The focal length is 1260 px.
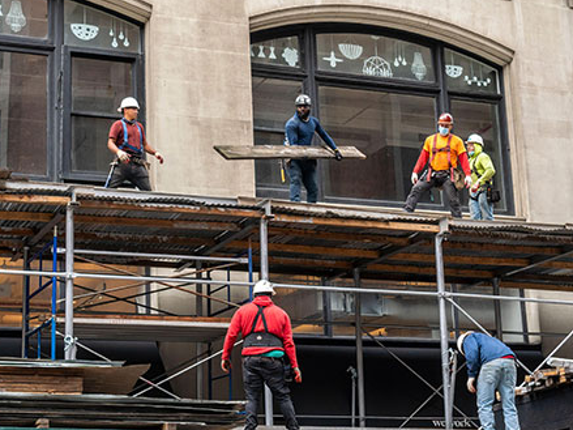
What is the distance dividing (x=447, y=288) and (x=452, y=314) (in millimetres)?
505

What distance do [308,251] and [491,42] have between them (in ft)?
24.2

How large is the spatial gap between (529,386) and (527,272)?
4233 mm

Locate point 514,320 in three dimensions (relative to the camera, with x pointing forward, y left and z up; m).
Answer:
(24.41, -4.39, -2.03)

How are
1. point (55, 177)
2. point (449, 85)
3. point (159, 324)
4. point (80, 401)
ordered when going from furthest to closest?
point (449, 85)
point (55, 177)
point (159, 324)
point (80, 401)

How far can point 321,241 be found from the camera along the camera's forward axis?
66.6ft

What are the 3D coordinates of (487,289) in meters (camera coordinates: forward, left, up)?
(24.28, -3.84, -1.42)

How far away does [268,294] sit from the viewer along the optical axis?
52.9 ft

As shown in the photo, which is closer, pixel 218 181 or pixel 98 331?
pixel 98 331

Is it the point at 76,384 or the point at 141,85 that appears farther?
the point at 141,85

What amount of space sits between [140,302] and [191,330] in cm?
311

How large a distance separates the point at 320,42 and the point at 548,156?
5.09 meters

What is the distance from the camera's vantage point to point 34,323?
2056 centimetres

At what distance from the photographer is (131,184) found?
21.3 meters

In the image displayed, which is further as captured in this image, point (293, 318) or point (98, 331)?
point (293, 318)

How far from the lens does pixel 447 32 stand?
82.9 feet

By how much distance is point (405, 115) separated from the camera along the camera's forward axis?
81.8 feet

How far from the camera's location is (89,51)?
74.0ft

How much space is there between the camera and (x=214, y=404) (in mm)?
15084

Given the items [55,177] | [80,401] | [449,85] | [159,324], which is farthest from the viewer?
[449,85]

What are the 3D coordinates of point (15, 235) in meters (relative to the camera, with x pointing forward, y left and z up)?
(19.16, 4.16, -0.32)

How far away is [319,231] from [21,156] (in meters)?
5.60

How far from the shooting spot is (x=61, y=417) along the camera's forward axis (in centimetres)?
1423
